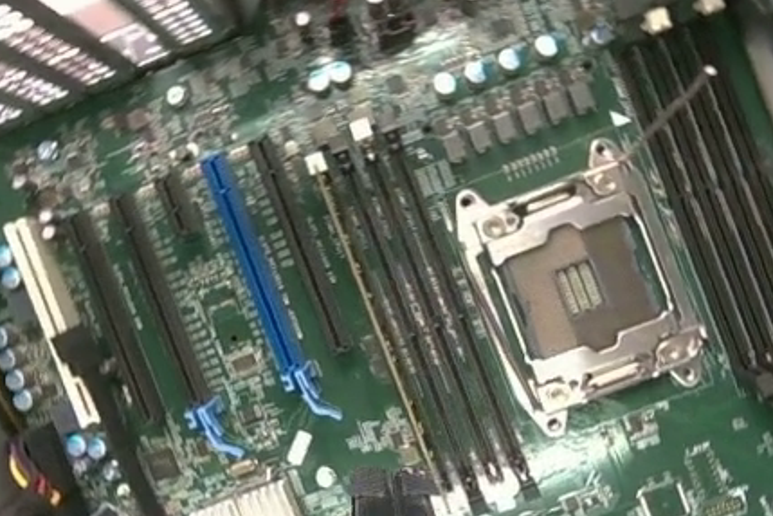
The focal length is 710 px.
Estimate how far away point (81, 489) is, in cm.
29.5
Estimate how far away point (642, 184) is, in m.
0.276
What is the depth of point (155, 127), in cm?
28.9
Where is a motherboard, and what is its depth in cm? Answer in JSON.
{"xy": [417, 230], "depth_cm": 28.1}
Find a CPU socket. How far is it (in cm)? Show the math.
Pixel: (590, 320)
Edge pixels: (542, 188), (618, 391)
Apparent size = sqrt((618 - 542)^2 + (391 - 188)^2) = 217 px
Real size: about 8.4 cm
Depth = focal length * real size / apparent size = 710 * 8.4 / 217 = 27.5 cm
